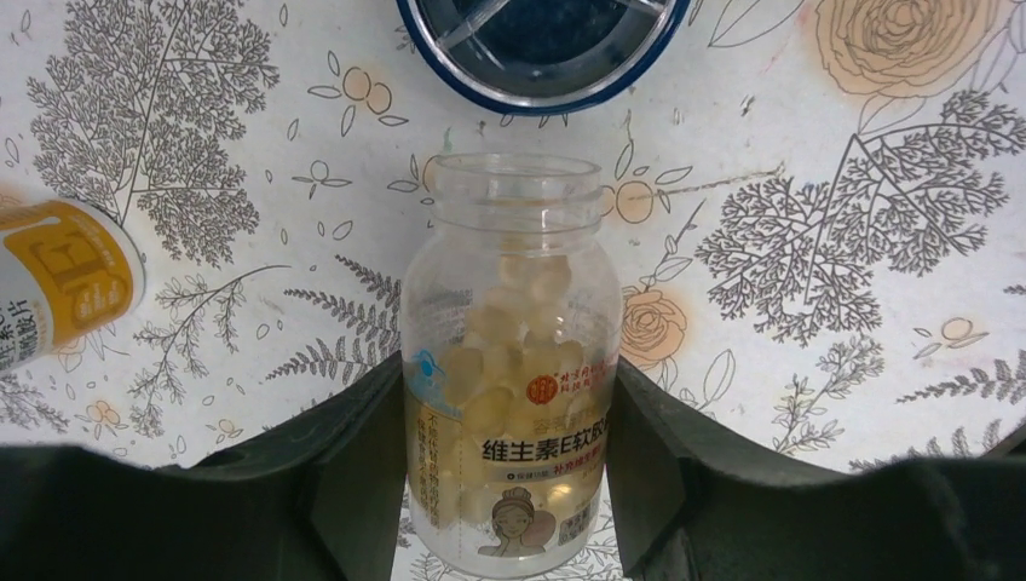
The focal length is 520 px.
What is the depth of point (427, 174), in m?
0.165
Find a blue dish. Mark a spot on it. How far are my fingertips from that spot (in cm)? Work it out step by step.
Where the fingertips would meet: at (507, 361), depth ~ 14.9 cm
Blue dish: at (547, 104), depth ~ 13.5 cm
Forward = object depth - fingertip depth = 13.5 - 14.9 = -1.4 cm
Right of the fingertips ~ 1.0 cm
Down from the fingertips ~ -6.8 cm
Total distance = sqrt(forward**2 + right**2 + down**2) = sqrt((-1.4)**2 + 1.0**2 + (-6.8)**2) = 7.0 cm
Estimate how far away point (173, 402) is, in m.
0.231
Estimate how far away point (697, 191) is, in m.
0.151
